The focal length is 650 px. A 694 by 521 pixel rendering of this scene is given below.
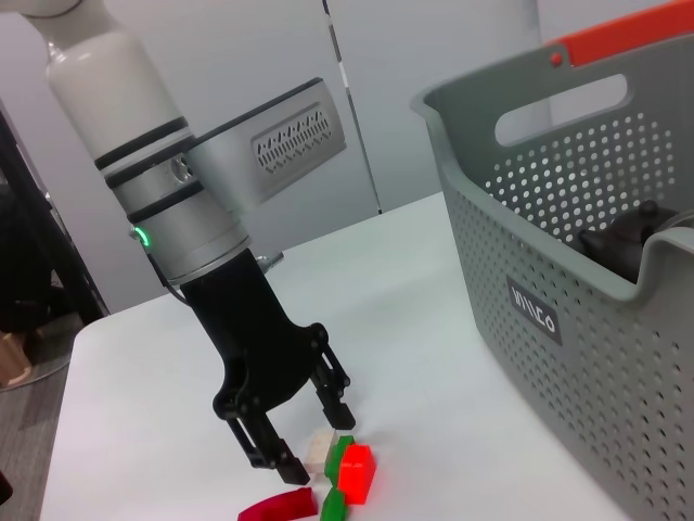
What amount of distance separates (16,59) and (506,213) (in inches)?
26.45

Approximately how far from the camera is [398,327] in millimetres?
570

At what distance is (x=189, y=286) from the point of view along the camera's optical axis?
375 mm

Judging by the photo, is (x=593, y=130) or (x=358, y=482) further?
(x=593, y=130)

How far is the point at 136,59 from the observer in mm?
357

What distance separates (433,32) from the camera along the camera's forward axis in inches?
31.97

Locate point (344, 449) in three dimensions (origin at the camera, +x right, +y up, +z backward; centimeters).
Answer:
(-0.6, -12.2, -43.3)

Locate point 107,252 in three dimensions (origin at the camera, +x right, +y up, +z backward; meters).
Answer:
(-0.335, 0.016, -0.902)

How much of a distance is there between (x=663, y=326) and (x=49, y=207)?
1.01 m

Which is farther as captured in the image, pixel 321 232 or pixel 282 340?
pixel 321 232

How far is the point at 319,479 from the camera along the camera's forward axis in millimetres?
437

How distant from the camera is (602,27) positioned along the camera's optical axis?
49.0cm

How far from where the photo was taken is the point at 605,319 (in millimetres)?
287

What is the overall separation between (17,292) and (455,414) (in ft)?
7.14

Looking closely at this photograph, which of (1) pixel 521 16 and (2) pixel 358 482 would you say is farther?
(1) pixel 521 16

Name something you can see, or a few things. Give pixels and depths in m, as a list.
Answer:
- pale block (320, 449): 0.440 m

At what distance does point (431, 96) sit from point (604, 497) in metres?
0.28

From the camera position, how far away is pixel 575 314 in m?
0.31
